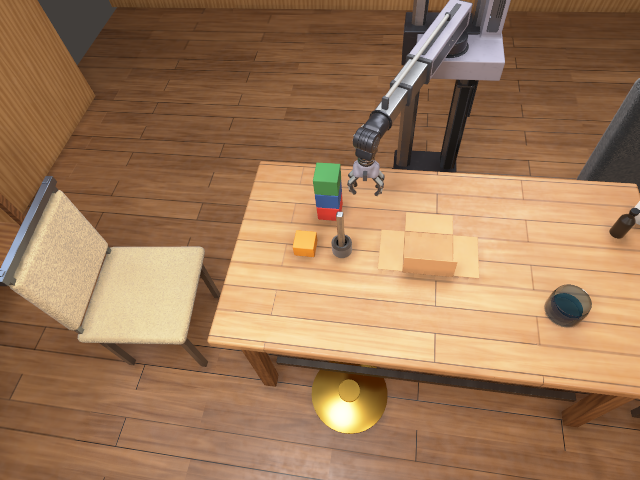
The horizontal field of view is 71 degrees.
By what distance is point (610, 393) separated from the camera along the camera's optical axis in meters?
1.393

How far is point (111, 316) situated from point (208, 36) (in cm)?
279.7

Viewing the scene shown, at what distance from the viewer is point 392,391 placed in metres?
2.147

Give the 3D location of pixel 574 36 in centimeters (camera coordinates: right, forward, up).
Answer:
(195.7, 348.1, 156.5)

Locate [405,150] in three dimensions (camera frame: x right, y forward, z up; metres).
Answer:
(0.488, 2.583, 0.511)

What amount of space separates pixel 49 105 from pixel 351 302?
269.2 cm

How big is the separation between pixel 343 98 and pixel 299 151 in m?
0.592

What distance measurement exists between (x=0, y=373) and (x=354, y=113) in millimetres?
2620

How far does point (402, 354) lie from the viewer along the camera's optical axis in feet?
4.889

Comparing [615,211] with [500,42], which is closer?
[615,211]

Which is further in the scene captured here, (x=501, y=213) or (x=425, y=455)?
(x=425, y=455)

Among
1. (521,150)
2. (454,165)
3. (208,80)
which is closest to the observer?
(454,165)

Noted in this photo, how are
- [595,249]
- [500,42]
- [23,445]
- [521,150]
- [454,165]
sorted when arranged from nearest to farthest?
1. [595,249]
2. [500,42]
3. [23,445]
4. [454,165]
5. [521,150]

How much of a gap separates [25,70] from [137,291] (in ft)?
6.086

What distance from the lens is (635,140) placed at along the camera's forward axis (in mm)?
2230

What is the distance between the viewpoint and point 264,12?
13.094 ft

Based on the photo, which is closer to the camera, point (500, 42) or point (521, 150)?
point (500, 42)

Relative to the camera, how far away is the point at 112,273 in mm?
2094

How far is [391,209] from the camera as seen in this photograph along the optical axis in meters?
1.813

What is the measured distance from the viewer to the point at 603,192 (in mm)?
1779

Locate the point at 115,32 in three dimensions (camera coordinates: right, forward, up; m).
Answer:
(-1.807, 4.000, 1.834)

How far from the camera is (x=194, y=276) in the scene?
2.054 m

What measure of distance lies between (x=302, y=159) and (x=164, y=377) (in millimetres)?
1572
